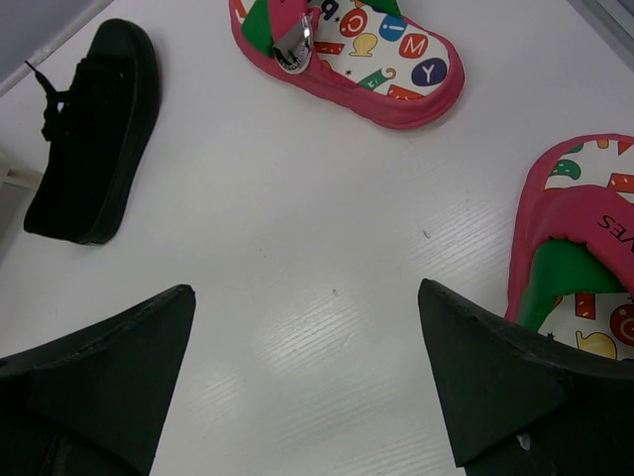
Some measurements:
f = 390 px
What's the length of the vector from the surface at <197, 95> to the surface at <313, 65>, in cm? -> roughly 16 centimeters
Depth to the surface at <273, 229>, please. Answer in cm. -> I'd estimate 37 centimeters.
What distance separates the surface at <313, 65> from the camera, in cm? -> Its depth is about 32 centimeters.
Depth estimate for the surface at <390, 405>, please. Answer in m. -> Depth: 0.31 meters.
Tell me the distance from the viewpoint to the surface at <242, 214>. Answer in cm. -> Its depth is about 38 centimeters.
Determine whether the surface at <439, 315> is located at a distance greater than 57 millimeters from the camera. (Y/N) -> Y
